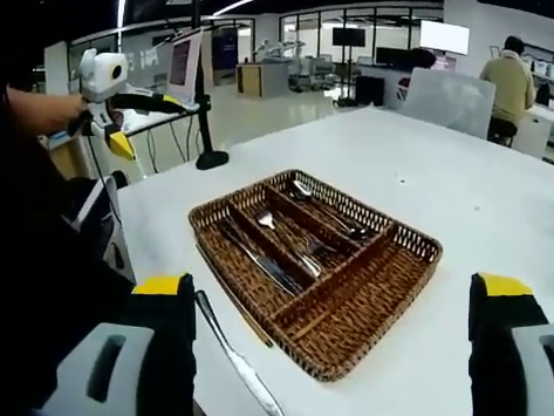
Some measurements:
| depth reading for the spot at x=144, y=275 (mm) | 374 |
| the spot at x=452, y=35 camera range (mm) | 1806 |
| depth to the spot at x=151, y=178 (mm) | 657 |
| the spot at x=404, y=366 ↔ the spot at x=144, y=275 distance (mm) | 403 |
| the spot at x=142, y=125 distance from viewpoint (mm) | 613 |
